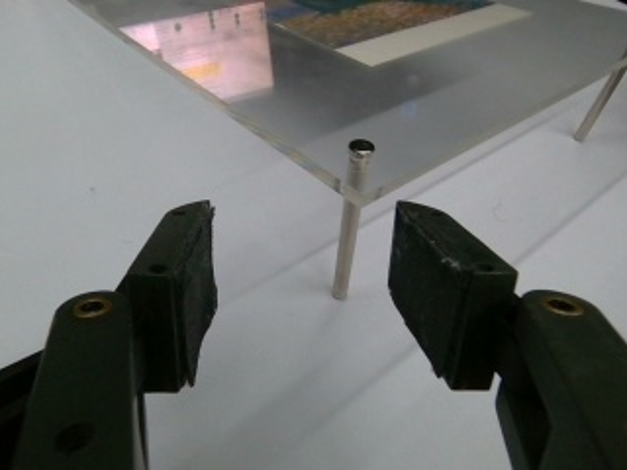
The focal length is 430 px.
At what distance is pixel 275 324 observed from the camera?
0.526 ft

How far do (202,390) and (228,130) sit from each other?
14.0cm

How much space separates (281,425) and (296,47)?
156 millimetres

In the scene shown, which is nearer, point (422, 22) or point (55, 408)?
point (55, 408)

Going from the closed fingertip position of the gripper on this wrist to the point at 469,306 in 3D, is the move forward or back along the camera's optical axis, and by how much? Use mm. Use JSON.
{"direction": "back", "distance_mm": 29}

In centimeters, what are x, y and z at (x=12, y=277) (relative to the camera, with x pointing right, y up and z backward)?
(-11.3, -1.6, -14.9)

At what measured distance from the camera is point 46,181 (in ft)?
0.593

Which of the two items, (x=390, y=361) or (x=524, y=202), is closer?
(x=390, y=361)

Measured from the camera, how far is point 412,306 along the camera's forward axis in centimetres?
9.8

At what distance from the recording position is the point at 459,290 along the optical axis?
0.079 m

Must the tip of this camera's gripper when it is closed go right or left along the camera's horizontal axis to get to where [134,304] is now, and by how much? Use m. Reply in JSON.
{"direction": "left", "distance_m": 0.027}

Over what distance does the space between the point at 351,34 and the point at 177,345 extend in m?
0.182

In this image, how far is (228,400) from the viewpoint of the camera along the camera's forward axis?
13.9 cm

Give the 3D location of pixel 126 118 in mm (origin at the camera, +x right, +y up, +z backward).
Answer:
(-99, 62, -217)

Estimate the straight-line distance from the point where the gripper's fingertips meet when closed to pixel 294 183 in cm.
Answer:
10.6

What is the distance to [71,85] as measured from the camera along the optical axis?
0.741ft

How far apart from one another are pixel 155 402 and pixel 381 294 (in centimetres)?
9.6

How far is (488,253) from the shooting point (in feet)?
0.273

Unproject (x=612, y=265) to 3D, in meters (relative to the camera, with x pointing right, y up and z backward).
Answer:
(0.144, -0.015, -0.218)

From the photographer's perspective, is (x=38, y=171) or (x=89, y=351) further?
(x=38, y=171)

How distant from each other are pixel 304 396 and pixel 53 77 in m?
0.219

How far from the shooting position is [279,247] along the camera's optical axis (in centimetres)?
18.3

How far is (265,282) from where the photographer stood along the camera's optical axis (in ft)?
0.561

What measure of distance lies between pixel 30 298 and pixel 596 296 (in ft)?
0.780

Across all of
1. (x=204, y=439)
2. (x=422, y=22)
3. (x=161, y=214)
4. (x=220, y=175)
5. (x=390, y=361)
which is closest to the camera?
(x=204, y=439)

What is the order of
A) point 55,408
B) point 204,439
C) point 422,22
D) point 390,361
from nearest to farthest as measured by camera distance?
point 55,408 → point 204,439 → point 390,361 → point 422,22

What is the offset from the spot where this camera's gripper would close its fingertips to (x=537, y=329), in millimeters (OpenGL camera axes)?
(39, -19, 39)
